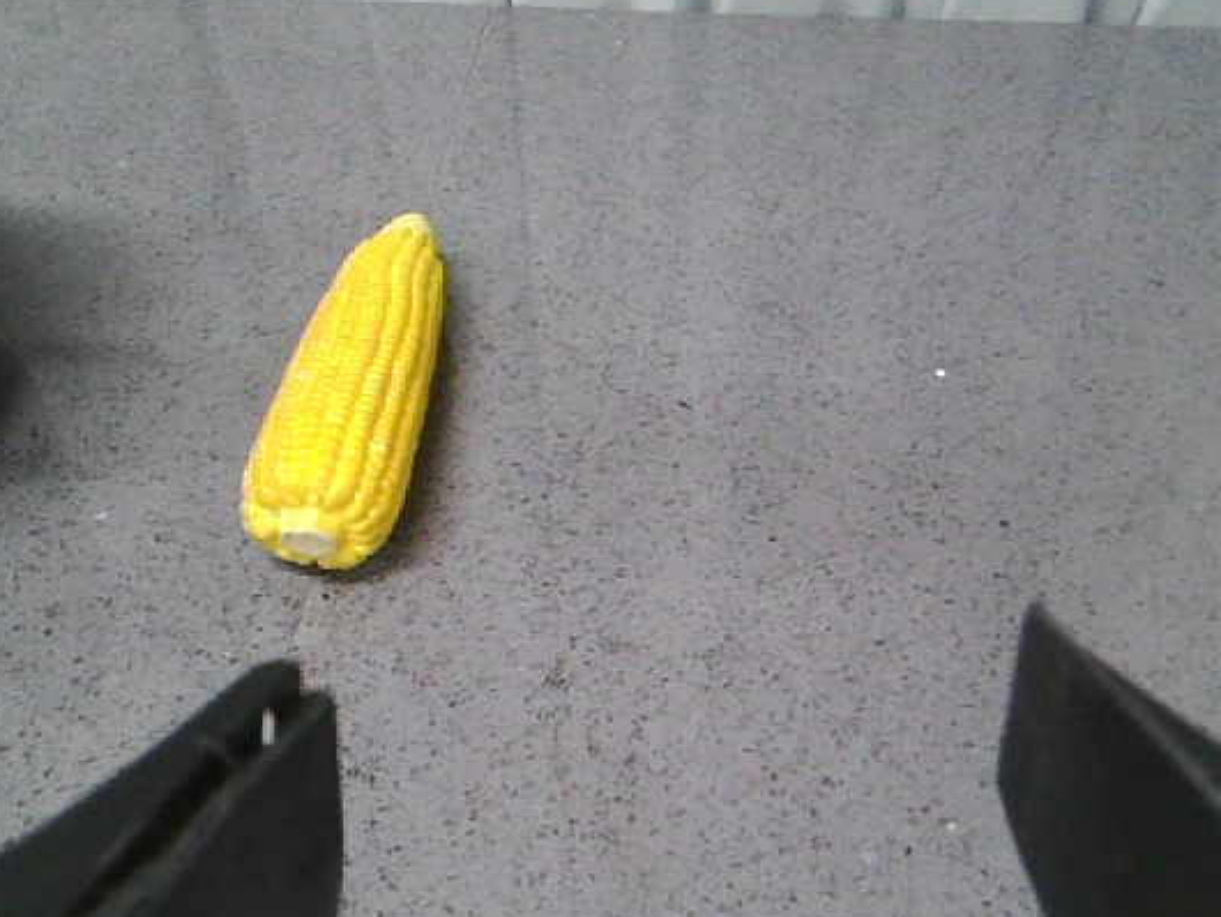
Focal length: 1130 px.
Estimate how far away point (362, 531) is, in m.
0.36
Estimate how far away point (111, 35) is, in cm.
66.2
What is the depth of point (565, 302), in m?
0.49
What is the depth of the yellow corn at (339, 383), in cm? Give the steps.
Physical size: about 4.7 cm
Edge pixels: (289, 366), (423, 411)
Apparent size = sqrt((423 - 289)^2 + (411 - 366)^2) = 141 px
Distance from the camera = focal length * physical size / apparent size = 1130 * 4.7 / 141 = 37.7 cm
